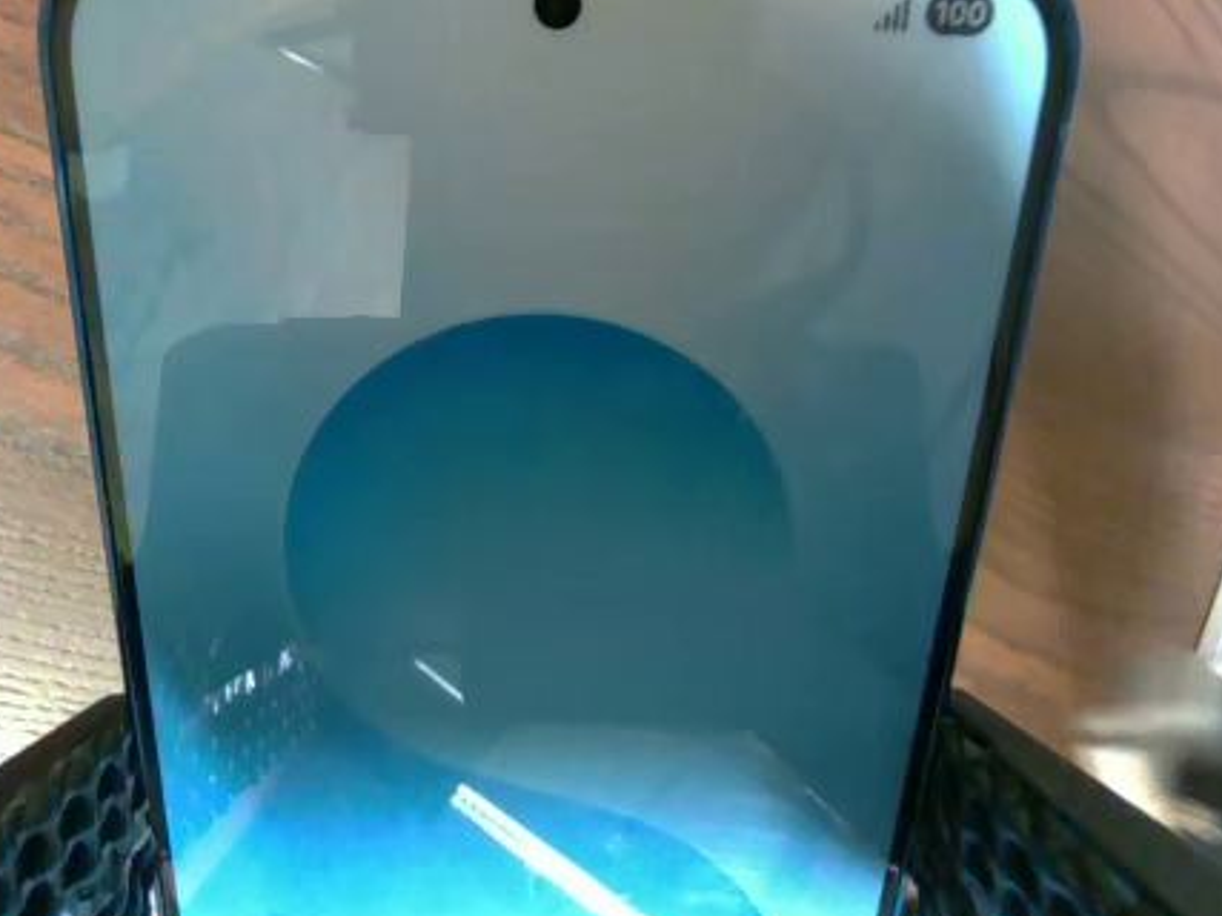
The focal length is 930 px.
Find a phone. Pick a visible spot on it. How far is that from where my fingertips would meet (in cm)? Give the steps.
Where the fingertips would meet: at (505, 750), depth ≈ 9.5 cm
Phone: at (553, 204), depth ≈ 7.2 cm
Forward = object depth − fingertip depth = 7.2 − 9.5 = -2.3 cm
Right of the fingertips ≈ 0.4 cm
Down from the fingertips ≈ -5.0 cm
Distance = √(forward² + right² + down²) = √((-2.3)² + 0.4² + (-5.0)²) = 5.5 cm
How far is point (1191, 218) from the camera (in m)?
0.419
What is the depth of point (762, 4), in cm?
6.7
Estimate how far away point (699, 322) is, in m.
0.074
